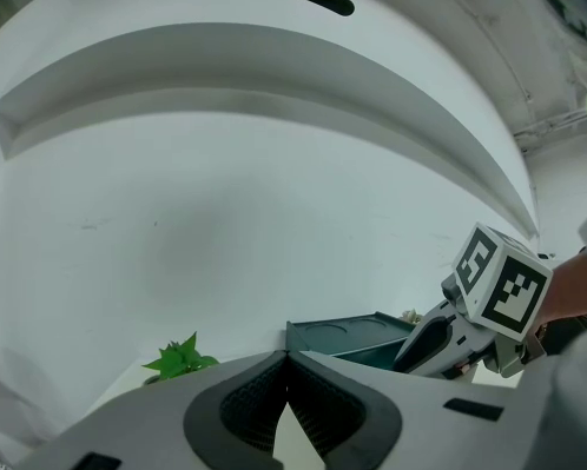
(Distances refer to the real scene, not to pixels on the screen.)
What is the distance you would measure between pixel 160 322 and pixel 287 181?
1.390 ft

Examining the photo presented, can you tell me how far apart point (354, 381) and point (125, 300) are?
0.44 metres

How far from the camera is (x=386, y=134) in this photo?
57.5 cm

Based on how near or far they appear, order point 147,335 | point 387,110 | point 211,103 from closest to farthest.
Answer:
point 147,335
point 211,103
point 387,110

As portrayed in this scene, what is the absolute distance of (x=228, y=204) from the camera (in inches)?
14.71

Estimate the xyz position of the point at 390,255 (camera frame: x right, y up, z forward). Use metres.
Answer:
(0.286, -0.053, 0.485)

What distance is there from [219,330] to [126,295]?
22.0 cm

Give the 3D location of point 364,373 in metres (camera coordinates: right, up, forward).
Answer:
(0.035, -0.065, 0.066)

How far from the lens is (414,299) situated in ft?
1.62

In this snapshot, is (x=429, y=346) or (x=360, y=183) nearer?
(x=429, y=346)

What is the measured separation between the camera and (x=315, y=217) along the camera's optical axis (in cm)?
42.9

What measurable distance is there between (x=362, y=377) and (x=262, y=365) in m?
0.05

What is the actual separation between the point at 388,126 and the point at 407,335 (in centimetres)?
69.0

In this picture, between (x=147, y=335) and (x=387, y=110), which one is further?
(x=387, y=110)

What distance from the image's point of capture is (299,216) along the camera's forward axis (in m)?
0.42

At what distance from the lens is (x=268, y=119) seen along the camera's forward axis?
1.452 ft

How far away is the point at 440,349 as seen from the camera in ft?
0.46

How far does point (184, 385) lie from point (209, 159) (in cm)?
43.3

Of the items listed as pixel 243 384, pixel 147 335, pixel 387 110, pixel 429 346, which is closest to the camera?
pixel 243 384

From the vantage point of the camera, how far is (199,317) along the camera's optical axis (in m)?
0.31

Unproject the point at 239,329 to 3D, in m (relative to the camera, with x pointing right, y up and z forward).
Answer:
(-0.114, -0.199, 0.332)

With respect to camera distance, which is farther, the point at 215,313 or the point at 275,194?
the point at 275,194

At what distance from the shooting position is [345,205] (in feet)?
1.52
